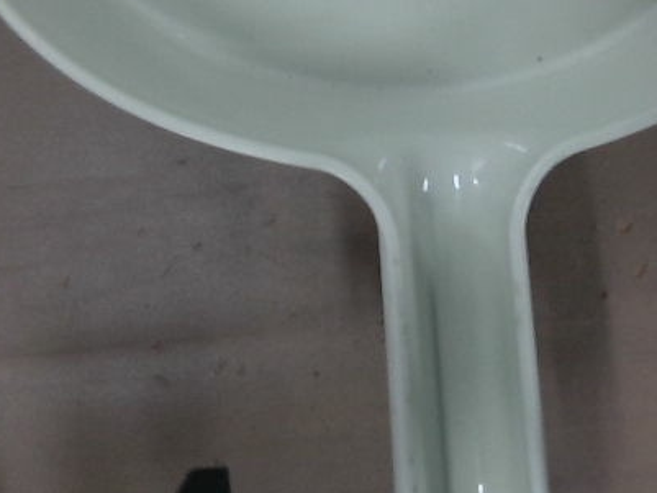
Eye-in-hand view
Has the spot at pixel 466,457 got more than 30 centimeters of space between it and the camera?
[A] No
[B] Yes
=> A
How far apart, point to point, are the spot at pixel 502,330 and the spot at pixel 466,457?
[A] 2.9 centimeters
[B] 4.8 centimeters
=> A
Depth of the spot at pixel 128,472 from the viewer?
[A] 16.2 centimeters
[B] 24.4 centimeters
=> B
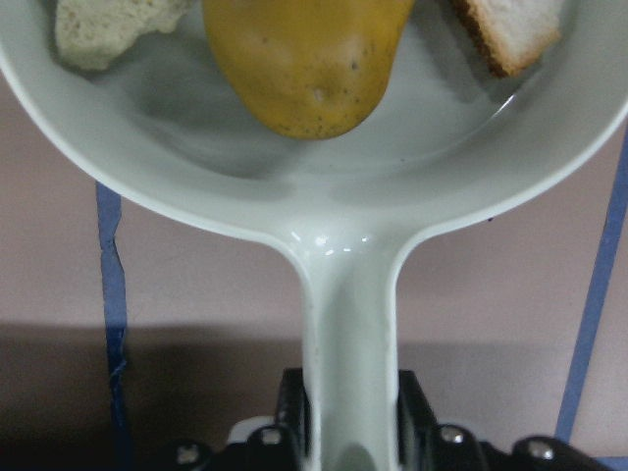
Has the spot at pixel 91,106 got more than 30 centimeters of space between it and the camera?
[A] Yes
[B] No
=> B
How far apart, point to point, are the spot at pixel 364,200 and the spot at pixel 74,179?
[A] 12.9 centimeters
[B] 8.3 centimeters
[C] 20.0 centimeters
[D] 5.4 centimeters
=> A
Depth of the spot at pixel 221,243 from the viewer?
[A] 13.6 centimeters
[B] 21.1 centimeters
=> B
